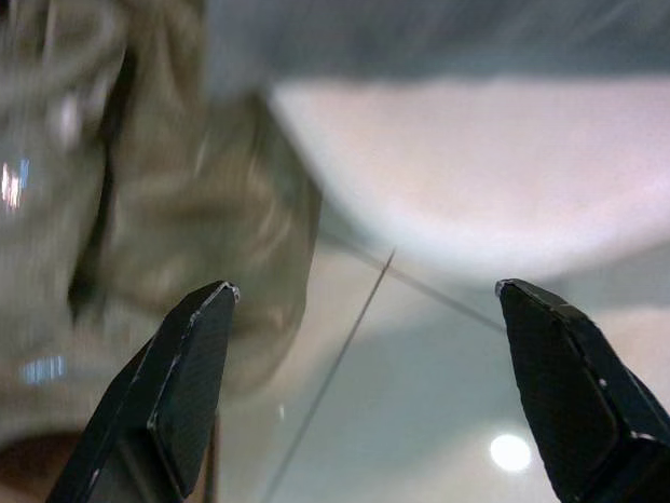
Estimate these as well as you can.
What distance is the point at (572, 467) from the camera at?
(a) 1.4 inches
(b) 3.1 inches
(b) 3.1 inches
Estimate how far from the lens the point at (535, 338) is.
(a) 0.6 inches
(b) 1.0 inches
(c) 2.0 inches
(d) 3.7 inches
(d) 3.7 inches
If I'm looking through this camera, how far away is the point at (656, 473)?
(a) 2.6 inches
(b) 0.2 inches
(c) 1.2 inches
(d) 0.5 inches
(a) 2.6 inches
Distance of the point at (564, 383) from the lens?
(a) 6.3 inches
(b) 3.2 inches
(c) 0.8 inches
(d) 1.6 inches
(b) 3.2 inches
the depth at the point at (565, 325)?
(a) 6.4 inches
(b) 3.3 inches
(b) 3.3 inches
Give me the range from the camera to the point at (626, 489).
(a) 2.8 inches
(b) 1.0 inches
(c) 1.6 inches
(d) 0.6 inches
(a) 2.8 inches
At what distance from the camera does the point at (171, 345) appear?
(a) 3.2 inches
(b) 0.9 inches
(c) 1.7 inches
(a) 3.2 inches
